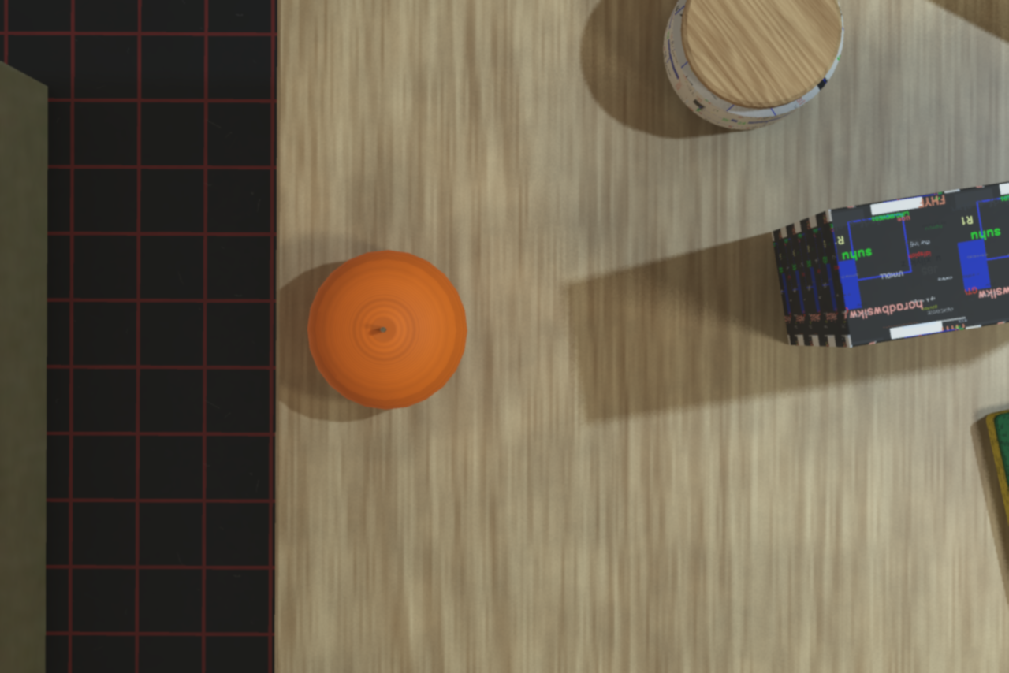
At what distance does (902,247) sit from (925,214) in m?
0.017

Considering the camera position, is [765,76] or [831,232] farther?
[765,76]

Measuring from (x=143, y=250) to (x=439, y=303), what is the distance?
84.1 cm

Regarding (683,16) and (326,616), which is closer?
(683,16)

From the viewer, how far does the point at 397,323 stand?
3.864ft

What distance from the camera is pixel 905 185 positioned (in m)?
1.253

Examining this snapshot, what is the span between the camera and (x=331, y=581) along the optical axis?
1.253 m

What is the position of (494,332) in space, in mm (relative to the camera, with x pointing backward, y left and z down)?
(-1253, 5, -2)

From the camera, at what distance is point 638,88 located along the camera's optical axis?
1.253m

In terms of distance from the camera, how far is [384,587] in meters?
1.253

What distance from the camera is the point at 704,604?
1.253m

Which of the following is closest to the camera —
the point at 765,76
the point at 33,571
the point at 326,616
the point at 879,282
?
the point at 879,282

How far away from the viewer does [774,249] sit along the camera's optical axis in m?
1.250

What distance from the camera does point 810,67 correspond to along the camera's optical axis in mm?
1155

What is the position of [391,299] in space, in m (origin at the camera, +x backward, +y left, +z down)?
(-1.180, 0.056, -0.019)

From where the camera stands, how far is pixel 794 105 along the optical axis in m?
1.174

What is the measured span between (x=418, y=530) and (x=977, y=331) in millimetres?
314

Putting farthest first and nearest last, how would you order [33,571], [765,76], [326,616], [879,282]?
[33,571]
[326,616]
[765,76]
[879,282]

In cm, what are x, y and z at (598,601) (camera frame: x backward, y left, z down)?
(-125.3, -5.0, 14.0)

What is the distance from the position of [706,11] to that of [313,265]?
25.3 centimetres

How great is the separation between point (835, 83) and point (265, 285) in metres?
0.826

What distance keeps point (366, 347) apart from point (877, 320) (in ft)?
0.899

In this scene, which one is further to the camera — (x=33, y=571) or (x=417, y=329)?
(x=33, y=571)
